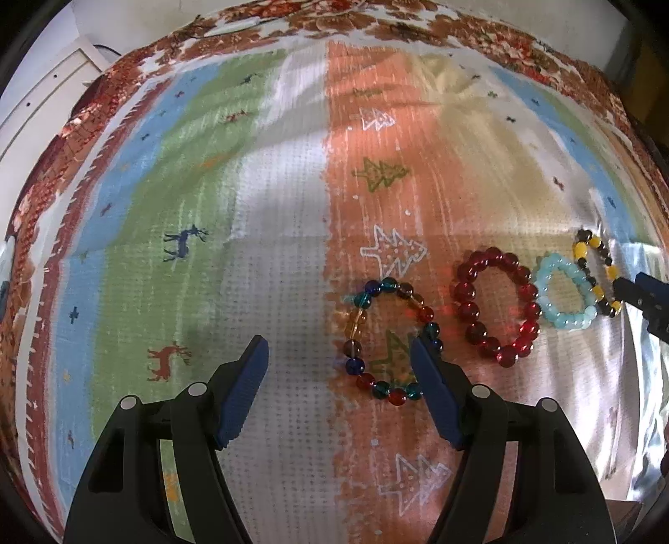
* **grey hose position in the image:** Not found.
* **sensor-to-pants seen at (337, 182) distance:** Not found.
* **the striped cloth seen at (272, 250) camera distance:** 15.4 centimeters.
